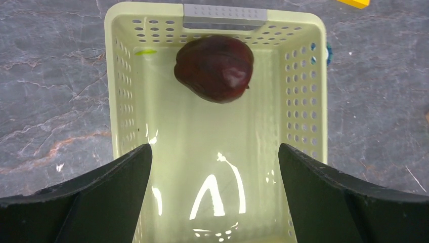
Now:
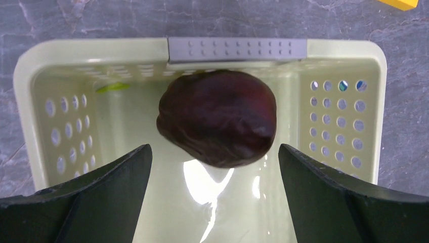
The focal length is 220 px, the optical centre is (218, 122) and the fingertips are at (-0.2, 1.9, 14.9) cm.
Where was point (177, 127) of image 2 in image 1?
[188, 69]
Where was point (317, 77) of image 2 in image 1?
[288, 49]
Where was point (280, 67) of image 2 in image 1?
[258, 36]
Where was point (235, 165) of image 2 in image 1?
[225, 96]
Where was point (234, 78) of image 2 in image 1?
[225, 38]
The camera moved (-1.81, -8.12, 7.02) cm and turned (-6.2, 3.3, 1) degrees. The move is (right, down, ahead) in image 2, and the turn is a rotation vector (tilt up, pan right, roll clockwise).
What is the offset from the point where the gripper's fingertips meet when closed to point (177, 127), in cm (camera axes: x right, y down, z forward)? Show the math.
In image 1: (188, 69)
Lens distortion: small
Corrected for the turn = (188, 69) rotated by (6.2, -3.3, -1) degrees = (173, 43)
Parallax in y = 43 - 127 = -84 px
Pixels from centre = 43 - 122 = -79 px
Depth = (focal length * move down - pixels from centre * move ahead) / parallax = (220 * (-8.12) - (-79) * 7.02) / (-84) = (-1786.4 - (-554.58)) / (-84) = -1231.82 / (-84) = 14.7 cm
Right of the camera = (x - centre x) * depth / focal length = (177 - 218) * 14.7 / 220 = -2.7 cm
Down from the camera = (y - centre y) * depth / focal length = (127 - 122) * 14.7 / 220 = 0.3 cm
From the fingertips = (right, down, depth) - fingertips = (-2.7, 0.3, 14.7) - (-0.2, 1.9, 14.9) = (-2.5, -1.6, -0.2) cm
Is that point where the fingertips would close? maybe
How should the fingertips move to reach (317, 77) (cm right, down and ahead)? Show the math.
In image 1: (288, 49)
Lens distortion: small
Corrected for the turn = (288, 49) rotated by (6.2, -3.3, -1) degrees = (275, 22)
Parallax in y = 22 - 77 = -55 px
Pixels from centre = 22 - 122 = -100 px
Depth = (focal length * move down - pixels from centre * move ahead) / parallax = (220 * (-8.12) - (-100) * 7.02) / (-55) = (-1786.4 - (-702)) / (-55) = -1084.4 / (-55) = 19.7 cm
Right of the camera: about 9.1 cm
Down from the camera: about -4.1 cm
From the fingertips = (right, down, depth) - fingertips = (9.1, -4.1, 19.7) - (-0.2, 1.9, 14.9) = (9.3, -6.0, 4.8) cm
Is that point where the fingertips would close? no
